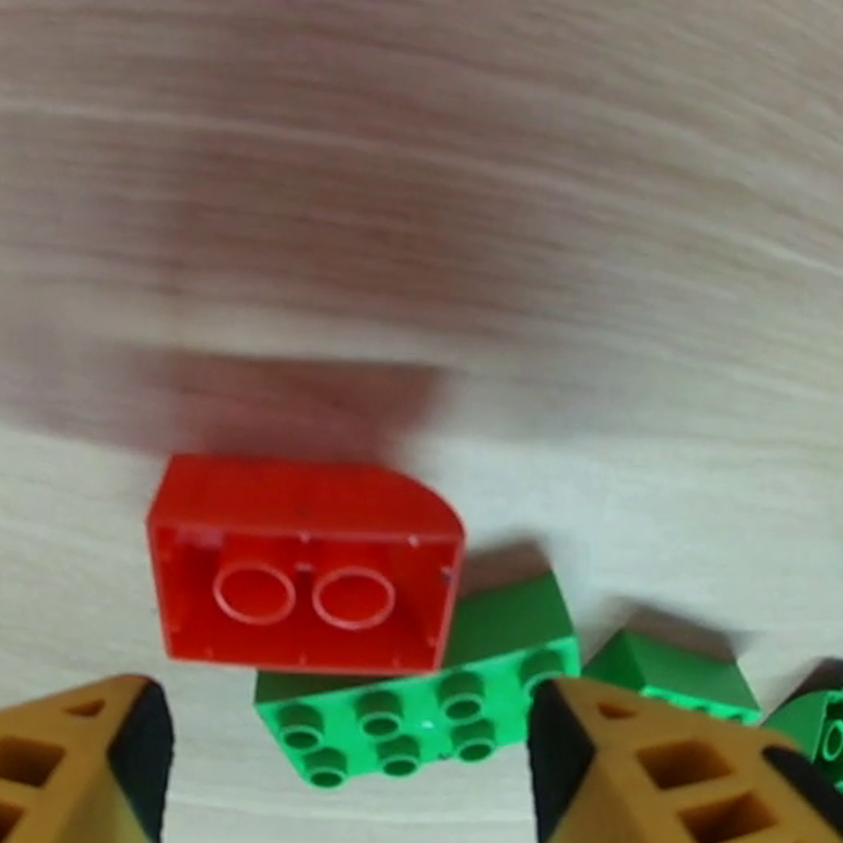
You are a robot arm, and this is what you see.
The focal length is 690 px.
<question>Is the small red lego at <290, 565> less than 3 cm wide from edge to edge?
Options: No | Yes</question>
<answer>No</answer>
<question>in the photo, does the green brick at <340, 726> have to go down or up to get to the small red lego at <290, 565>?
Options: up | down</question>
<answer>up</answer>
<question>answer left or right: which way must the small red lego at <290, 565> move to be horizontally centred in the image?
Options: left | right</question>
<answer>right</answer>
